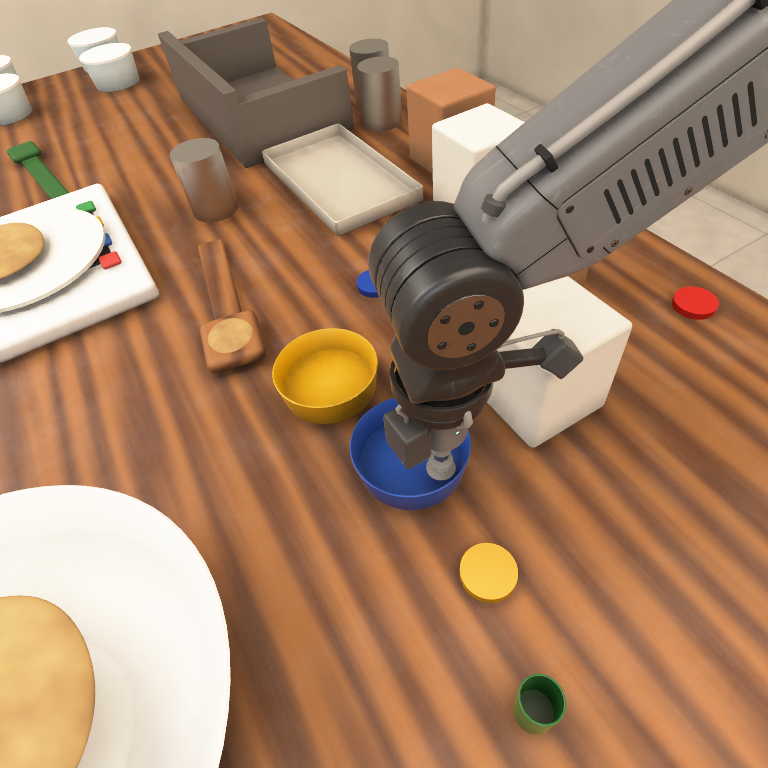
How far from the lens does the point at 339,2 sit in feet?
7.28

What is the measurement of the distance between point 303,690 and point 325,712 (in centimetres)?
2.2

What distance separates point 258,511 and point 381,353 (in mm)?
210

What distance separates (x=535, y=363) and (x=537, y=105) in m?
2.58

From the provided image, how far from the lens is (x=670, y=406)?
51.1cm

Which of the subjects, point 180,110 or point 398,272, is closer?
point 398,272

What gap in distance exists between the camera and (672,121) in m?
0.24

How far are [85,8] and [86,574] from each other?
2.11 m

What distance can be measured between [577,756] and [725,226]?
198.6 centimetres

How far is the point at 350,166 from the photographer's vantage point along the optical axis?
2.755 ft

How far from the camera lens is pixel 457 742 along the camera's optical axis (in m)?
0.36

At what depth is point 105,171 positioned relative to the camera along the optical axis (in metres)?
0.90

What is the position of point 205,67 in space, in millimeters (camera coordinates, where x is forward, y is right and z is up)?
(851, -278, 493)

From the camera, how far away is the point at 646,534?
43.5 cm

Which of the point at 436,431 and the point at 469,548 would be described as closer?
the point at 436,431

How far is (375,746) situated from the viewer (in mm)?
360

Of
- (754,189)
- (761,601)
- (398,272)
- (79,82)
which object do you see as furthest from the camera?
(754,189)

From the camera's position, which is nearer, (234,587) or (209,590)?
(209,590)

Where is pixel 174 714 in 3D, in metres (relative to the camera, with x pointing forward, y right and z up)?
(0.365, -0.140, -0.221)

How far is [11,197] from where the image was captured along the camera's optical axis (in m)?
0.88

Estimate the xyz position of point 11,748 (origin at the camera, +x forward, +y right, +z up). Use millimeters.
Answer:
(303, -207, -202)

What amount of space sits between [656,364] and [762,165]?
5.800ft

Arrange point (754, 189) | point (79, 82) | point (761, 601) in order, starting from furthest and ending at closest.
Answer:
1. point (754, 189)
2. point (79, 82)
3. point (761, 601)
